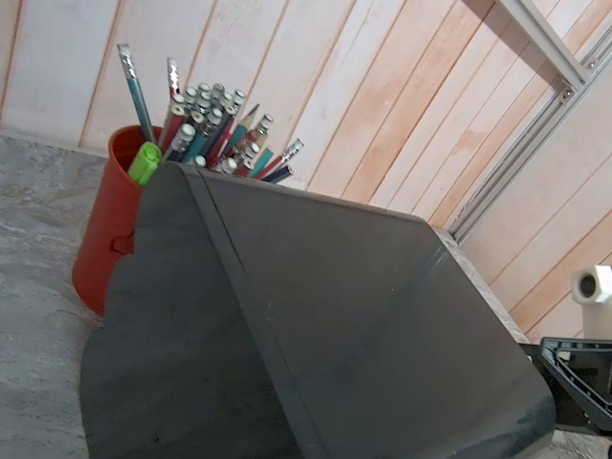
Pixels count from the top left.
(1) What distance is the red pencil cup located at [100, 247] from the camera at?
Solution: 34.0 cm
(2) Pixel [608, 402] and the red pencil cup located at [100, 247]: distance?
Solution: 37.0 cm
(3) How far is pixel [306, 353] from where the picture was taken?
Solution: 16.3 cm
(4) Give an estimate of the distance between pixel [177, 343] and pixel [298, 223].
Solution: 7.5 cm
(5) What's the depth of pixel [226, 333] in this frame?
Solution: 17.2 cm
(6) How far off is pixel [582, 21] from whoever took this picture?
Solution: 66.1 cm
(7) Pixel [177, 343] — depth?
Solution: 20.0 cm
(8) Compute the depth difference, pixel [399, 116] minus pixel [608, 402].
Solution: 41.2 cm
